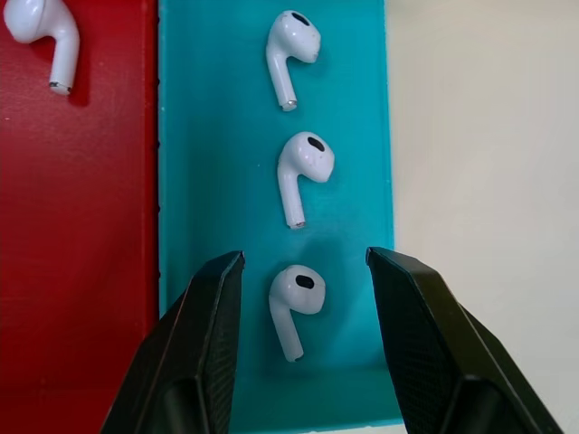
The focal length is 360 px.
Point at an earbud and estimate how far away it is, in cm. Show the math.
Position in the image: (294, 304)
Edge pixels: (279, 339), (308, 267)
Apparent span = √((308 - 279)² + (339 - 267)²) = 78 px
Real span ≈ 2.7 cm
Depth = focal length × real span / apparent span = 360 × 2.7 / 78 = 12.5 cm
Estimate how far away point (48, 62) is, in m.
0.12
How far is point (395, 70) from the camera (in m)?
0.14
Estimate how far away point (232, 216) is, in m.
0.13
